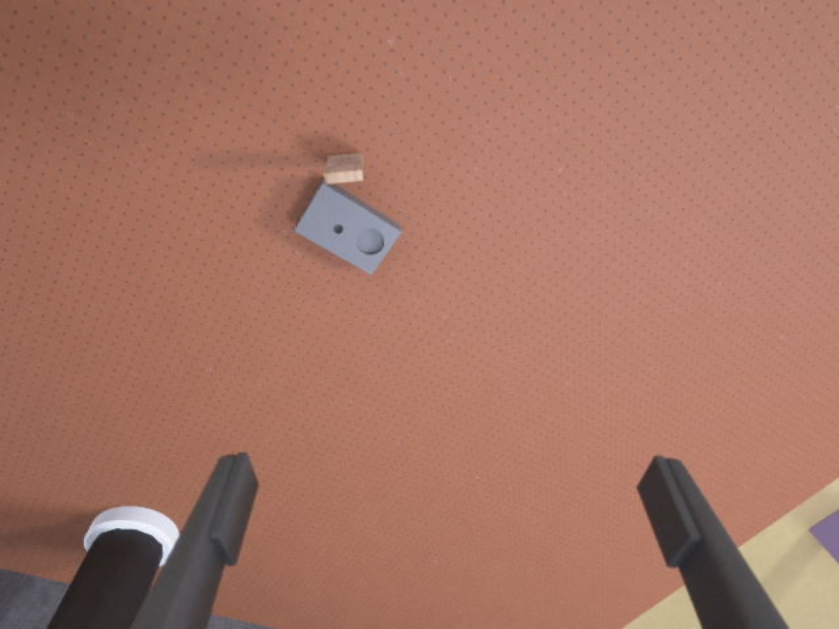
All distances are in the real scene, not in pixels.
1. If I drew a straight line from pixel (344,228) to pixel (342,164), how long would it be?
53mm
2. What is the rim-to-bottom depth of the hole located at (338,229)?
7mm
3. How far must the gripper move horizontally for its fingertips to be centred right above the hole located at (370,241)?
44mm
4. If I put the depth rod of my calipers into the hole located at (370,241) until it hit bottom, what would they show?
5mm
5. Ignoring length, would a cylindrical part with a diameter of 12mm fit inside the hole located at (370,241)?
yes
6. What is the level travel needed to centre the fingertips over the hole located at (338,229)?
52mm
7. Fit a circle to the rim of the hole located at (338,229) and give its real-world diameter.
7mm
